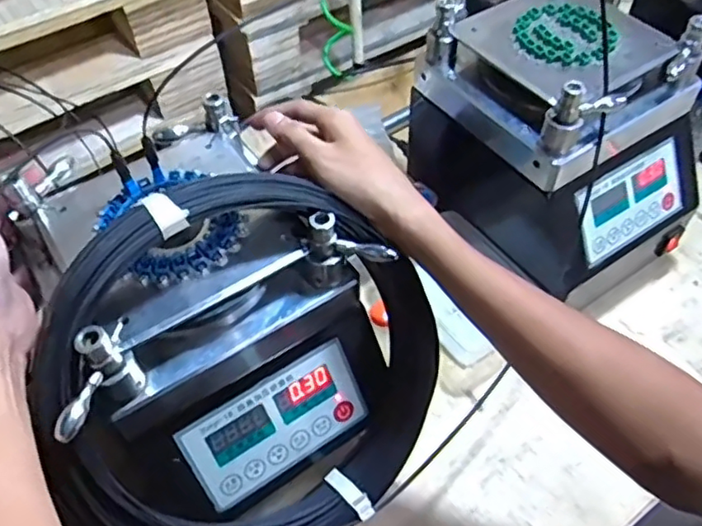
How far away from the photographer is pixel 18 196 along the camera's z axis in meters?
0.49

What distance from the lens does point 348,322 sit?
0.53m

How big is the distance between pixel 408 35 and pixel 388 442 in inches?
33.55

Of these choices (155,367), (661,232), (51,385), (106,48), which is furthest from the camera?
(106,48)

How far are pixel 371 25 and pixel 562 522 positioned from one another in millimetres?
923

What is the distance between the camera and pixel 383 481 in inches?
20.54

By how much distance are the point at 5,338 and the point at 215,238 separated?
15.6 cm

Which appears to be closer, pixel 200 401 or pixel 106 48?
pixel 200 401

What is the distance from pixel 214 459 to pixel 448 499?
0.26 metres

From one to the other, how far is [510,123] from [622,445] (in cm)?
33.2

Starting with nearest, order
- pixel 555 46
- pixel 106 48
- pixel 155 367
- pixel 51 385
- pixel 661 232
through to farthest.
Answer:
pixel 51 385 → pixel 155 367 → pixel 555 46 → pixel 661 232 → pixel 106 48

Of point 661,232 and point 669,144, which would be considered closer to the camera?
point 669,144

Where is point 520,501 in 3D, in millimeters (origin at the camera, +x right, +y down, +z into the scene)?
(173, 243, 615)

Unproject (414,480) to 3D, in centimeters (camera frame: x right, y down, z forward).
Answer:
(6.6, 22.5, 62.7)

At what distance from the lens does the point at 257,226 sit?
1.598ft

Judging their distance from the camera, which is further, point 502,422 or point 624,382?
point 502,422

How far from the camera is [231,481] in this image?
500mm

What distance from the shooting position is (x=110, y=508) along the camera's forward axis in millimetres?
414

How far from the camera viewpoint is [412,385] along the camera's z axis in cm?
53.3

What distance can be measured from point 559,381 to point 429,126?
407 millimetres

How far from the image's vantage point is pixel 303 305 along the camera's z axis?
48.4 centimetres

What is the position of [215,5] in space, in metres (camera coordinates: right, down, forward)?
(-0.221, -0.421, 1.009)

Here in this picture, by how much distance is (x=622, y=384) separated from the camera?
40.0cm
